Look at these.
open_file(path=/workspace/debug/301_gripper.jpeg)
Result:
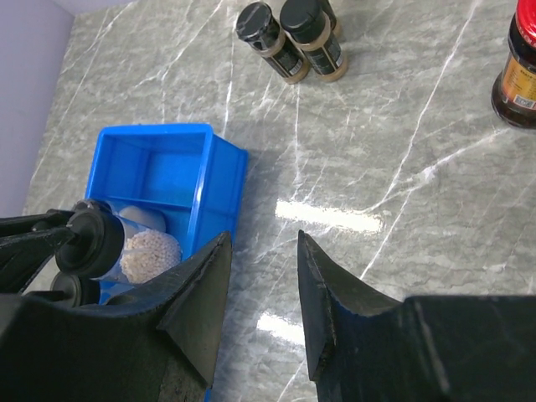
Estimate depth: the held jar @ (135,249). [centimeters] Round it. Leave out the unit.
32
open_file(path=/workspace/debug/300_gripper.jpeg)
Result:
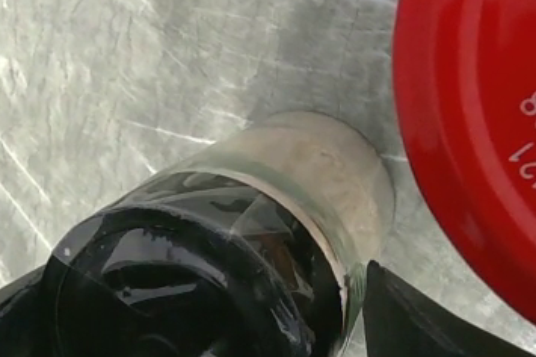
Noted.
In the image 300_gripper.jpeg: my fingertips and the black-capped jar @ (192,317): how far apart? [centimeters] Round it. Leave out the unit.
4
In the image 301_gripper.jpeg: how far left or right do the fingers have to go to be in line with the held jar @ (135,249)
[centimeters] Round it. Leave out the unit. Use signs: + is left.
13
